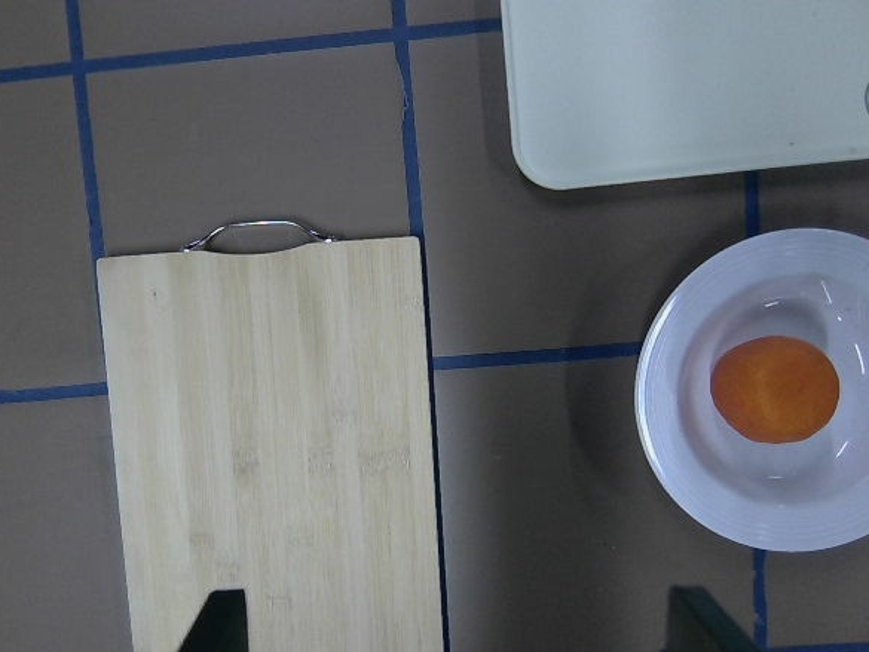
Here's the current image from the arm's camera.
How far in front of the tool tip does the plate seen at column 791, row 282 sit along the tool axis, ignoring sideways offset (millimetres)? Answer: Around 331 mm.
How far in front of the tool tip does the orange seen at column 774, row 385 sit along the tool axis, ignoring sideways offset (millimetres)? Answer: Around 292 mm.
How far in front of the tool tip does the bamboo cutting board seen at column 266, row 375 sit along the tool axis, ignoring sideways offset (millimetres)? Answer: Around 359 mm.
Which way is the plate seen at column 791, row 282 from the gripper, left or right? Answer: Right.
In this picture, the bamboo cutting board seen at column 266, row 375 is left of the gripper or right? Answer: Left.
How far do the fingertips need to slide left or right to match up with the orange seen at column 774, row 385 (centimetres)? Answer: 23.1 cm right.
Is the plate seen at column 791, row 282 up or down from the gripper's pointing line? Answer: Up.
